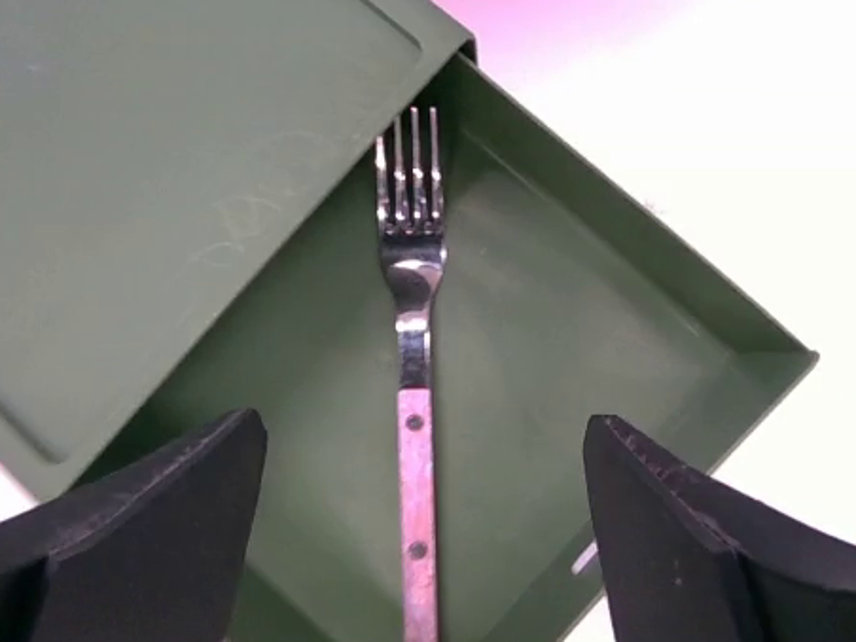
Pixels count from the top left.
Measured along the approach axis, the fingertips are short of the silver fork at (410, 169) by 5.4 inches.
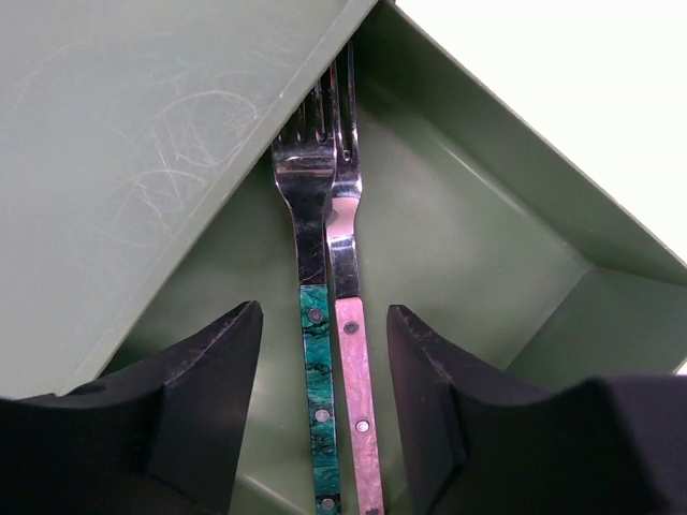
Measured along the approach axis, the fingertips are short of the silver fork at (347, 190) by 1.7 inches.
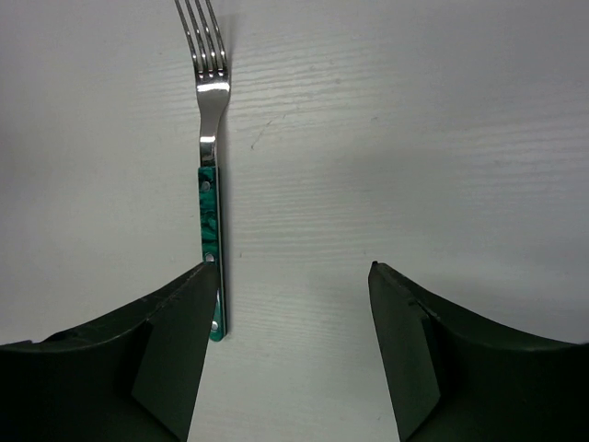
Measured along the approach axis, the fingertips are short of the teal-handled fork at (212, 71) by 5.2 inches.
